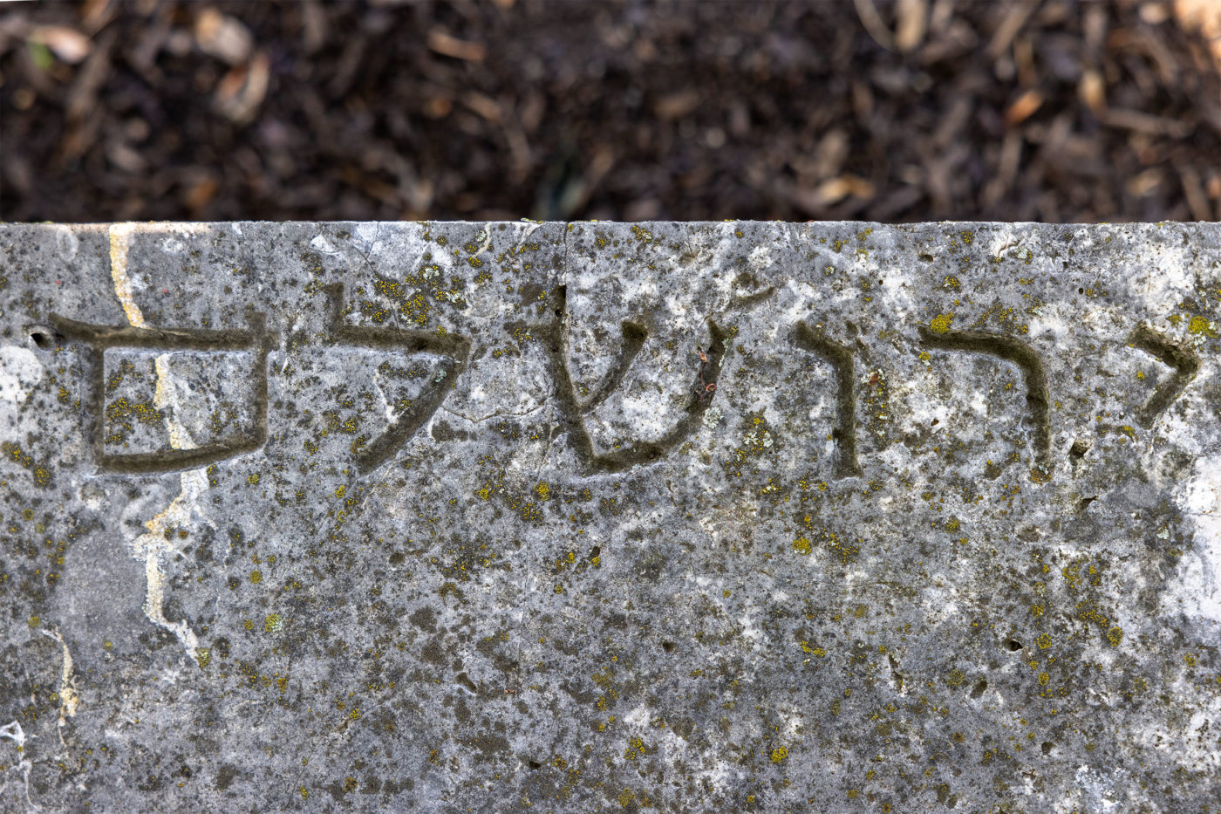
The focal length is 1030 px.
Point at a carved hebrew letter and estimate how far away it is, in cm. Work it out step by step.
Pixel: (167, 346)
Opposite edges: (55, 329), (265, 402)
Apparent span = sqrt((265 - 55)^2 + (402 - 329)^2) = 222 px
True span: about 5.2 cm
Depth = focal length * true span / apparent span = 1030 * 5.2 / 222 = 24.1 cm
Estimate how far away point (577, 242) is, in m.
0.239
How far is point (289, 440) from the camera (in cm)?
24.0
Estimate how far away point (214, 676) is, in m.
0.241
